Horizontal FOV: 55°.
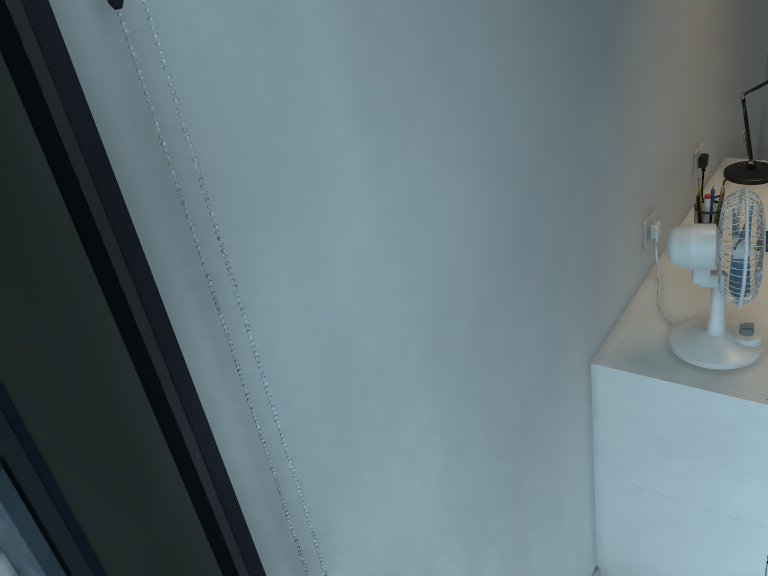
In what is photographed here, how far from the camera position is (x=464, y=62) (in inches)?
42.05

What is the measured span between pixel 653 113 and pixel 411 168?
3.637 feet

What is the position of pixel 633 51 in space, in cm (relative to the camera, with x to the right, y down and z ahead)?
(56.2, -53.3, 165.7)

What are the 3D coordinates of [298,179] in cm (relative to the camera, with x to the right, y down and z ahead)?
(-9.5, -12.1, 82.1)

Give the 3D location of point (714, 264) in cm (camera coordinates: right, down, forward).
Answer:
(72.5, -5.2, 161.3)

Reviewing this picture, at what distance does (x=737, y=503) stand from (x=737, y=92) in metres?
1.57

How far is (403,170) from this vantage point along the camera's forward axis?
988mm

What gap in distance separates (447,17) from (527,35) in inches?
10.19

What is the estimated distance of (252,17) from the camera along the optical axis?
72.6 centimetres

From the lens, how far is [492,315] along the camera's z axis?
4.238 feet

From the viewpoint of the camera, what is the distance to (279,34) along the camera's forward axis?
0.76 m

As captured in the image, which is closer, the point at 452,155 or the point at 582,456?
the point at 452,155

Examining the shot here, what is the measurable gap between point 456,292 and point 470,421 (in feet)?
0.86

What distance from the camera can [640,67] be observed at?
1.72m

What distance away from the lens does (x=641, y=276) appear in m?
2.03

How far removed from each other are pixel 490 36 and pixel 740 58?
1.88 m

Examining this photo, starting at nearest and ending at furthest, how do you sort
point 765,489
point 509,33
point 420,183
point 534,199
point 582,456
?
1. point 420,183
2. point 509,33
3. point 534,199
4. point 765,489
5. point 582,456

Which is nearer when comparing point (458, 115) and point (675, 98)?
point (458, 115)

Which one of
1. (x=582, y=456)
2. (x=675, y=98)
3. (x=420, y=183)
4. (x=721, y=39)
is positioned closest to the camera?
(x=420, y=183)

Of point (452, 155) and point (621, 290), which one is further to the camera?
point (621, 290)

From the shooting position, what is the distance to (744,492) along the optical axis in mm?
1720

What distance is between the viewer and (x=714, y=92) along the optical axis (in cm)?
235.5

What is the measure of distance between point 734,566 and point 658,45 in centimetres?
131.5
